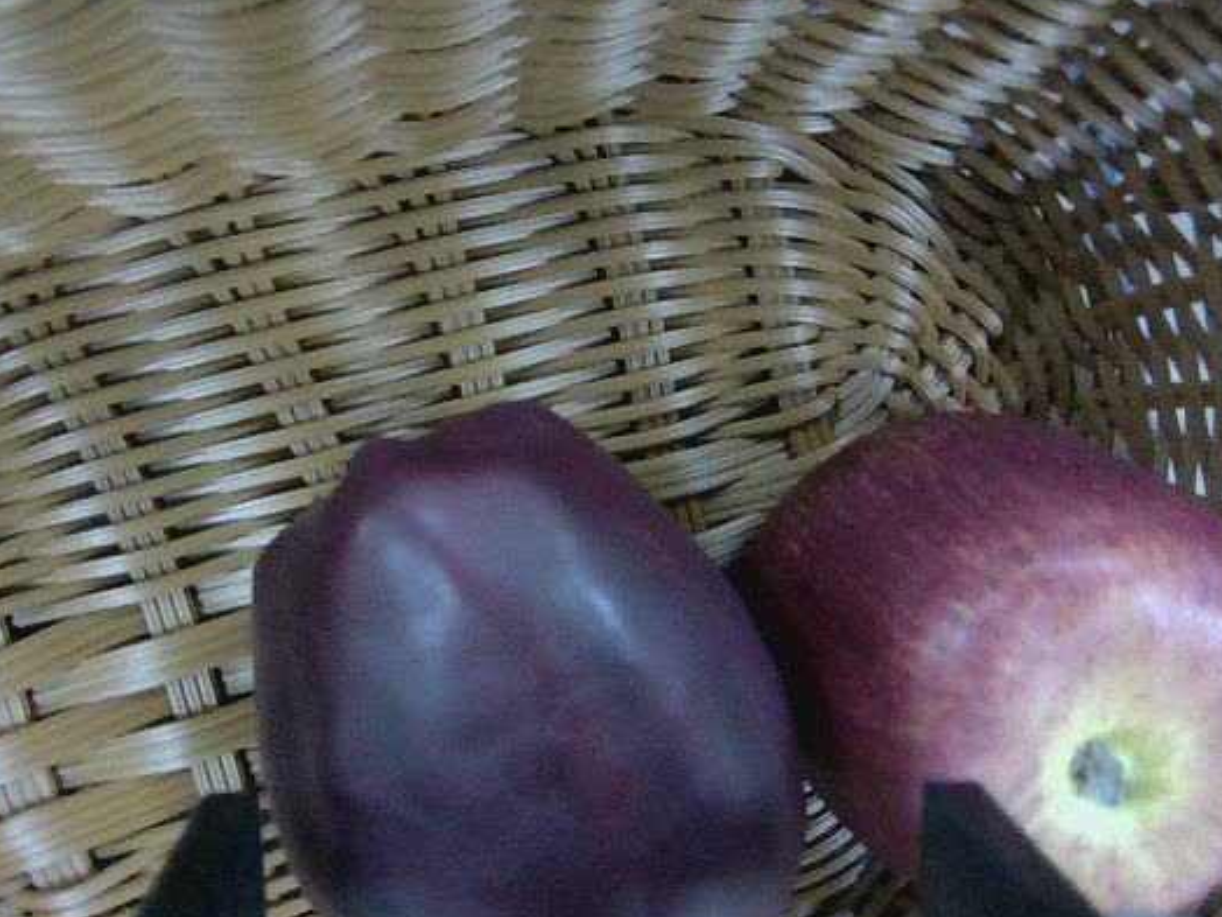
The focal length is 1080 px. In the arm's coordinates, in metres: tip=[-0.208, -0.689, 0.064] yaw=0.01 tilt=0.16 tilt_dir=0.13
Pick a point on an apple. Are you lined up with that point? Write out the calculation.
Apple: at (994, 605)
Spot straight below the gripper: (583, 810)
Error right in the picture ≈ 0.055 m
Error up in the picture ≈ 0.031 m
Picture right, in the arm's axes = (cos(yaw), sin(yaw)) = (cos(0.01), sin(0.01)) = (1.000, 0.010)
Picture up, in the arm's axes = (-sin(yaw), cos(yaw)) = (-0.010, 1.000)
Move = error right × picture right + error up × picture up = 0.055 × (1.000, 0.010) + 0.031 × (-0.010, 1.000) = (0.055, 0.032) m
Target = tip + move = (-0.208, -0.689) + (0.055, 0.032) = (-0.153, -0.657) m
Length of the move = √(0.055² + 0.032²) = 0.064 m
Lined up (within 0.02 m)? 0.064 ≥ 0.02, so no
